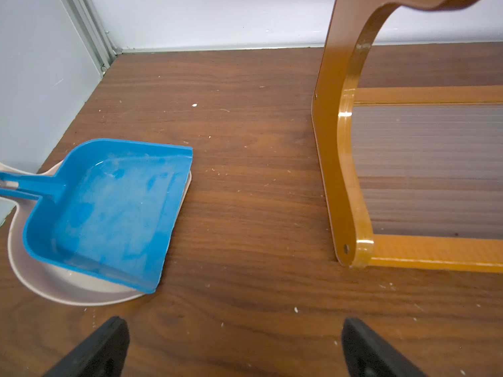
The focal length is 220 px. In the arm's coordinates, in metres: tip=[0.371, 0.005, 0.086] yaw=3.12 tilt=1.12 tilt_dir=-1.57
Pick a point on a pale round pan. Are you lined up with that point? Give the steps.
Pale round pan: pixel (67, 289)
Where the gripper would land if it went straight down: (238, 339)
Gap right in the image ≈ -0.130 m
Gap up in the image ≈ 0.032 m
Image right, in the arm's axes = (cos(yaw), sin(yaw)) = (cos(3.12), sin(3.12)) = (-1.000, 0.022)
Image up, in the arm's axes = (-sin(yaw), cos(yaw)) = (-0.022, -1.000)
Move = gap right * image right + gap up * image up = -0.130 * (-1.000, 0.022) + 0.032 * (-0.022, -1.000) = (0.129, -0.035) m
Target = tip + move = (0.371, 0.005) + (0.129, -0.035) = (0.500, -0.030) m
Distance to move = sqrt(0.129^2 + (-0.035)^2) = 0.134 m
Lined up (within 0.02 m)? 0.134 >= 0.02, so no
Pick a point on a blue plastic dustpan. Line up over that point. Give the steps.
Blue plastic dustpan: pixel (108, 212)
Where the gripper would land if it went straight down: (238, 339)
Gap right in the image ≈ -0.118 m
Gap up in the image ≈ 0.094 m
Image right, in the arm's axes = (cos(yaw), sin(yaw)) = (cos(3.12), sin(3.12)) = (-1.000, 0.022)
Image up, in the arm's axes = (-sin(yaw), cos(yaw)) = (-0.022, -1.000)
Move = gap right * image right + gap up * image up = -0.118 * (-1.000, 0.022) + 0.094 * (-0.022, -1.000) = (0.116, -0.097) m
Target = tip + move = (0.371, 0.005) + (0.116, -0.097) = (0.487, -0.092) m
Distance to move = sqrt(0.116^2 + (-0.097)^2) = 0.151 m
Lined up already (within 0.02 m)? 0.151 >= 0.02, so no
